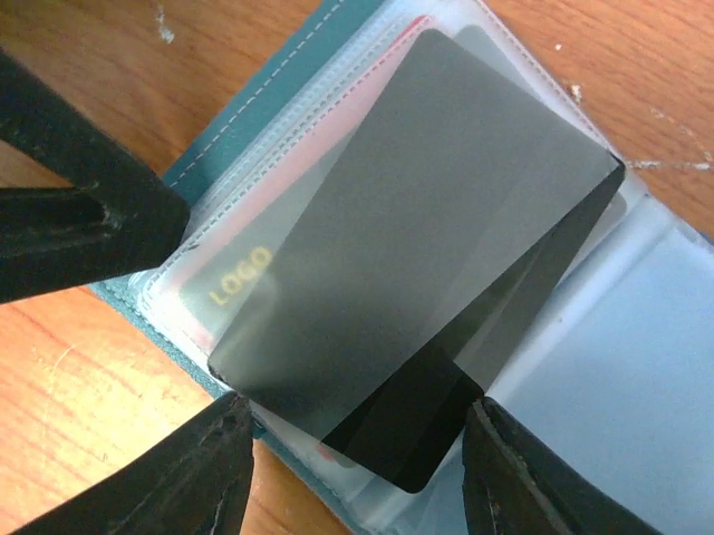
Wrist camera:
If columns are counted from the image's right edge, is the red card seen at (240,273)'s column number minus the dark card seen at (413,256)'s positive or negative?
positive
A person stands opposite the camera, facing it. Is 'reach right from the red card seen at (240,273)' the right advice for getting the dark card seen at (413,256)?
no
